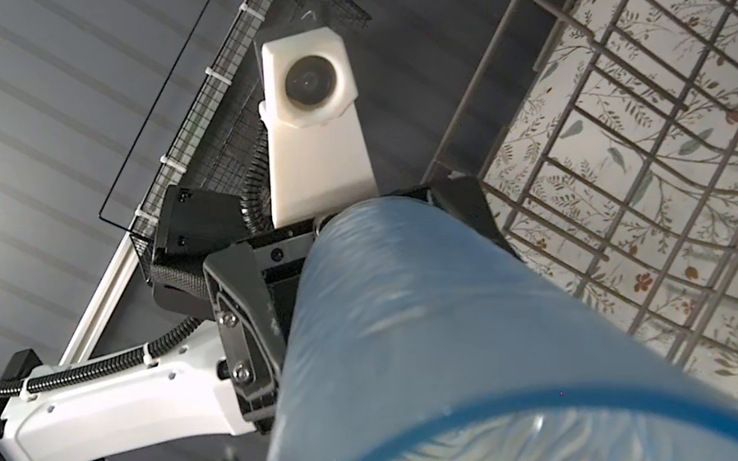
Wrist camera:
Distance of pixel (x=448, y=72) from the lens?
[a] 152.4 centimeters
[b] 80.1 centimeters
b

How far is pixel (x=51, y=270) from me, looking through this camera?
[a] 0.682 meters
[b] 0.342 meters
a

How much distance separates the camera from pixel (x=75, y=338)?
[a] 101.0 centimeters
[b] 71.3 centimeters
b

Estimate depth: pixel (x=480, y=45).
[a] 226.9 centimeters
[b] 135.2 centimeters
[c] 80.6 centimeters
c

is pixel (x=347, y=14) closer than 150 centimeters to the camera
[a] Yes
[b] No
a

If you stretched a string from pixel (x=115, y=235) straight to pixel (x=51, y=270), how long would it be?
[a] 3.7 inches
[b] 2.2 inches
a

